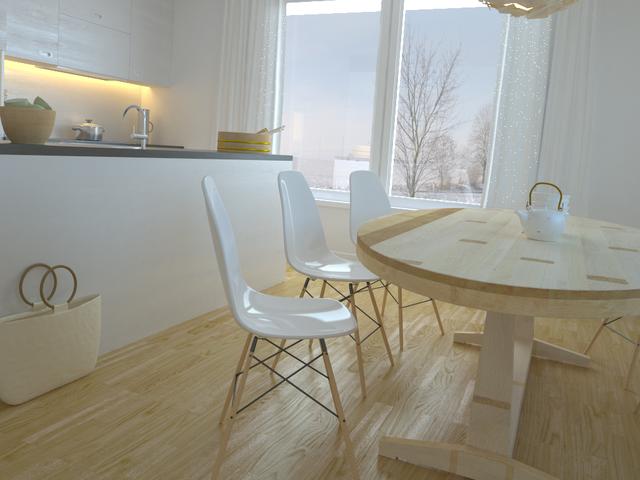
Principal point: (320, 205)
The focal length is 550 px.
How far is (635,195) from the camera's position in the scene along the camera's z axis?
4.10m

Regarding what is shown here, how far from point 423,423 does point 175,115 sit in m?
4.50

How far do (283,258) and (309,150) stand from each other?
1.48 meters

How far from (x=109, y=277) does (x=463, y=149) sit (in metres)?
3.16

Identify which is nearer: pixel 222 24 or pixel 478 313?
pixel 478 313

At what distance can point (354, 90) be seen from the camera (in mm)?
5048

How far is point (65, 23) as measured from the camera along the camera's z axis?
4.53 metres

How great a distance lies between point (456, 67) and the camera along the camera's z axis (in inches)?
184

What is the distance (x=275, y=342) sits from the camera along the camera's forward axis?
2853mm

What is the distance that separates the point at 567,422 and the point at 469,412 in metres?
0.38

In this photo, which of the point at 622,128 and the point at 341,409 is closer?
the point at 341,409

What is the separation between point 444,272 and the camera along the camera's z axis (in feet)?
4.40

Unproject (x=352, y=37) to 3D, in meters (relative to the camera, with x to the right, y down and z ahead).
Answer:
(0.29, -1.53, 5.03)

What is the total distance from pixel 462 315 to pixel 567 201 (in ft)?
5.01

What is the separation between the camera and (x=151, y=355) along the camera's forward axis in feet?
8.44

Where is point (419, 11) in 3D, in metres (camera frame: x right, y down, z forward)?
(0.86, -1.67, 4.76)

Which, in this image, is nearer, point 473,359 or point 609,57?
point 473,359

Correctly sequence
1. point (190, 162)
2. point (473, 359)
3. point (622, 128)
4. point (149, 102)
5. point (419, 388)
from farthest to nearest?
point (149, 102) → point (622, 128) → point (190, 162) → point (473, 359) → point (419, 388)

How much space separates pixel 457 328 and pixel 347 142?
231 cm

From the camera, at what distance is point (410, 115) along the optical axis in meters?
4.85

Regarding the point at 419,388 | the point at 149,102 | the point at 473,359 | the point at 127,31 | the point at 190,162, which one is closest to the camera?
the point at 419,388

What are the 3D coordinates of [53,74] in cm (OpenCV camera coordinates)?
(-237, -116, 493)

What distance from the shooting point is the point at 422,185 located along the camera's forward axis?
15.9 feet
